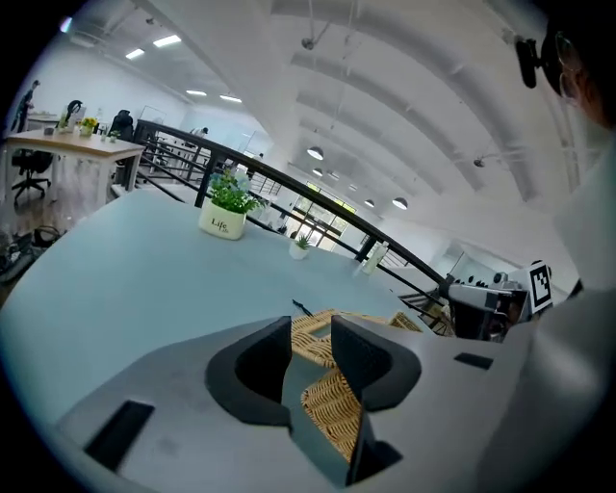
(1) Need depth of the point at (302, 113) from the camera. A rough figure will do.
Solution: 3.71m.
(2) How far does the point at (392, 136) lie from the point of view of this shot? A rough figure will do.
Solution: 3.03m.
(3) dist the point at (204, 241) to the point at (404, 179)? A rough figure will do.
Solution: 5.73m.
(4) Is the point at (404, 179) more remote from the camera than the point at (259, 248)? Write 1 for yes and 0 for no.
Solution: 1
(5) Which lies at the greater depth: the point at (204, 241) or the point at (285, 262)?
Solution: The point at (285, 262).
